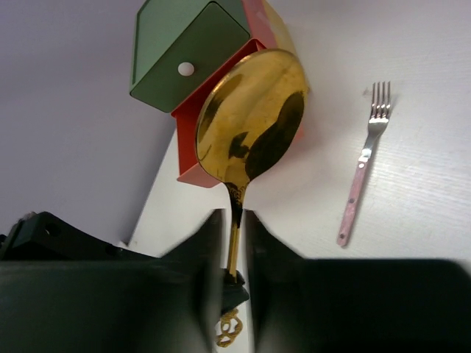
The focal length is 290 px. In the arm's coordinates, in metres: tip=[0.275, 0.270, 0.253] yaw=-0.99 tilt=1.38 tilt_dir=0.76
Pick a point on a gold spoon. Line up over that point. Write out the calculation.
Gold spoon: pixel (250, 118)
Going straight down, the gripper lands at: (393, 268)
Gap right in the image ≈ 0.032 m, after correcting for the viewing angle (in raw pixels, the point is left of the landing spot)
Gap up in the image ≈ 0.034 m
Image right, in the arm's axes = (cos(yaw), sin(yaw)) = (cos(-0.99), sin(-0.99)) = (0.549, -0.836)
Image up, in the arm's axes = (-sin(yaw), cos(yaw)) = (0.836, 0.549)
Move = gap right · image right + gap up · image up = 0.032 · (0.549, -0.836) + 0.034 · (0.836, 0.549) = (0.046, -0.008) m
Target = tip + move = (0.275, 0.270) + (0.046, -0.008) = (0.321, 0.262) m
Length of the move = √(0.046² + (-0.008)²) = 0.047 m
Lined up already (within 0.02 m)? 0.047 ≥ 0.02, so no
